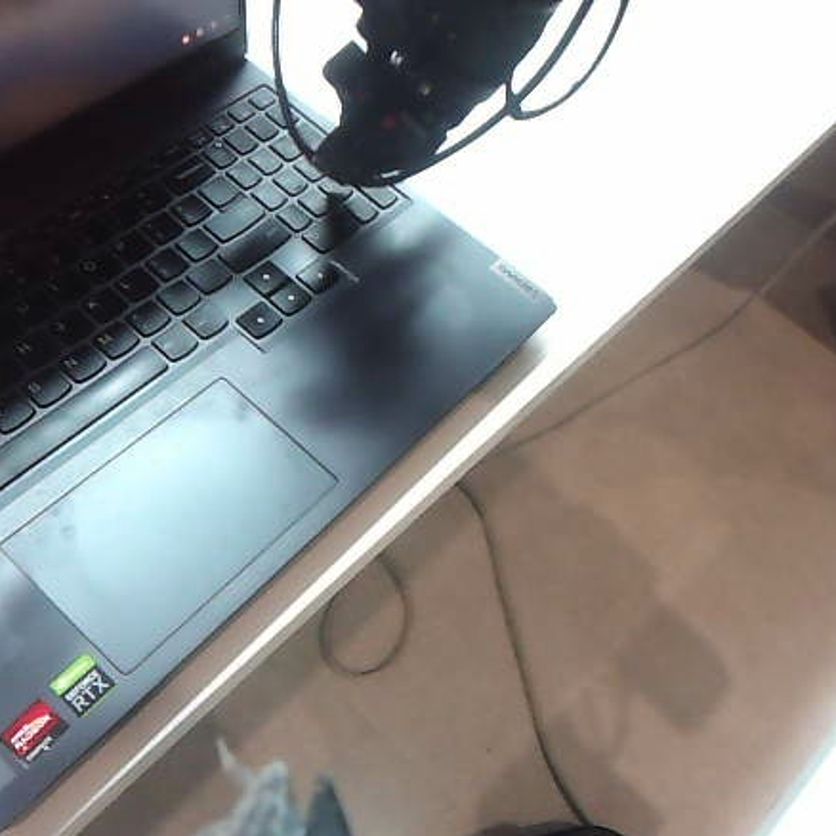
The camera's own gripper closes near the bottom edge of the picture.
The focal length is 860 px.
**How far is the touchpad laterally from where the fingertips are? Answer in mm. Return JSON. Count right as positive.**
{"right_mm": -84}

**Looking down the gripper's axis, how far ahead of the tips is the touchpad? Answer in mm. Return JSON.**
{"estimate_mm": 243}

